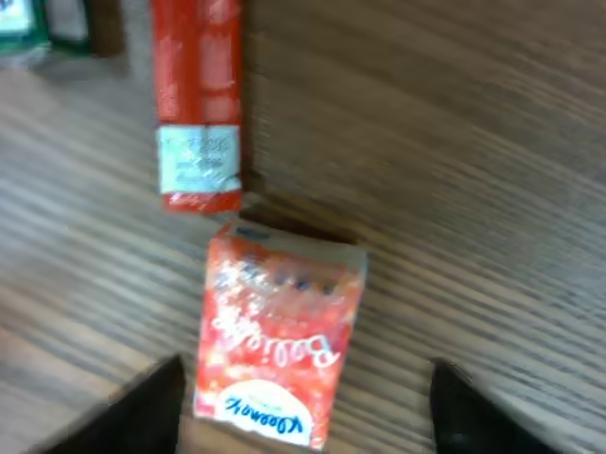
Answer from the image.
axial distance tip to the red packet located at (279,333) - 3.4 centimeters
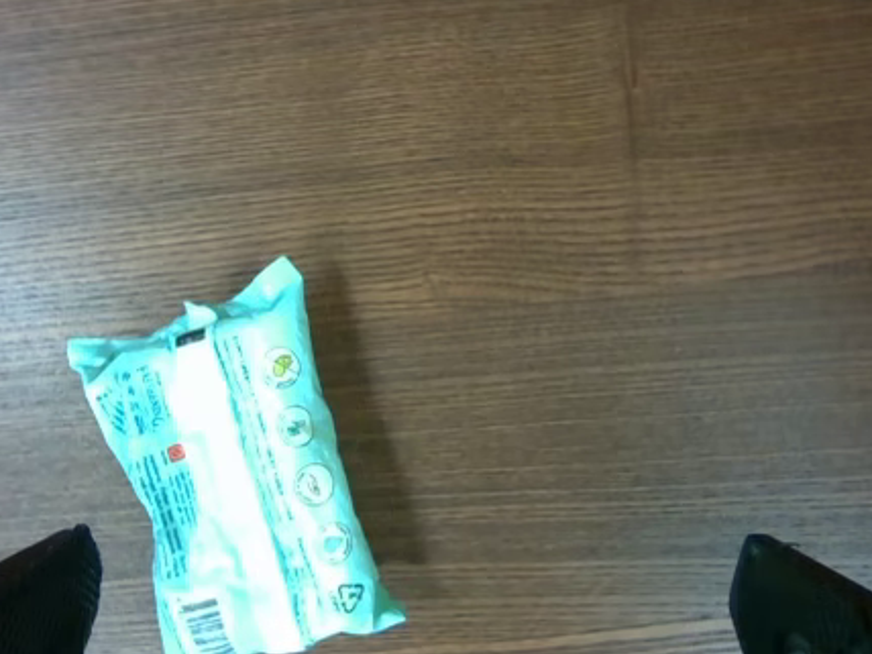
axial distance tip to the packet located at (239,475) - 9.5 centimeters
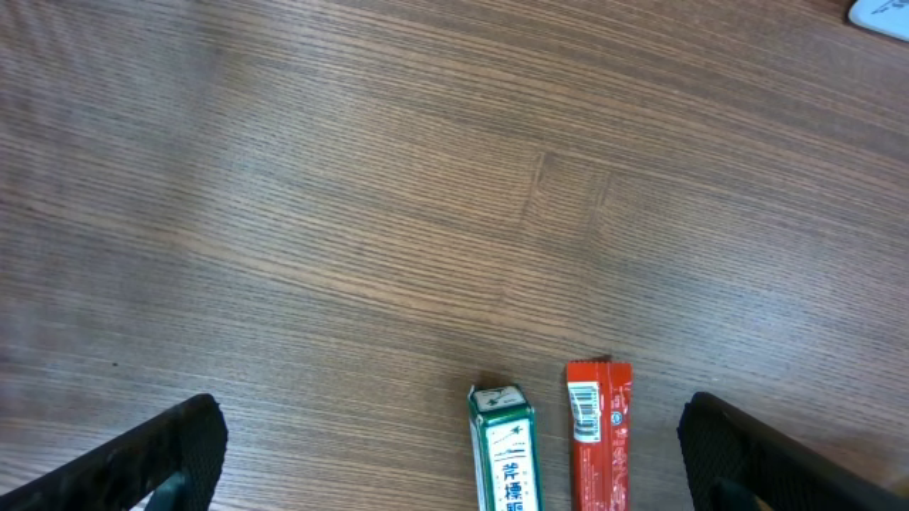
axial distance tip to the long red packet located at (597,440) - 10.8 centimeters
